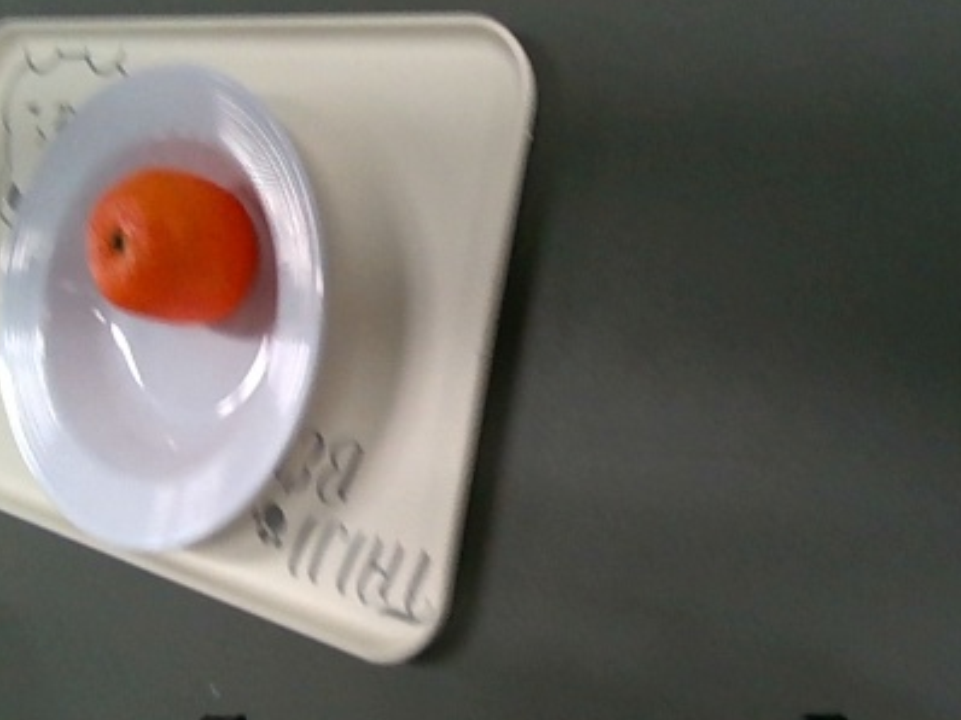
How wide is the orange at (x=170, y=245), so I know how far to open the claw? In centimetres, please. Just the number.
7.2

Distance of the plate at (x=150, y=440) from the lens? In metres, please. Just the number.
0.472

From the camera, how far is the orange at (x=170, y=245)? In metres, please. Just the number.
0.398

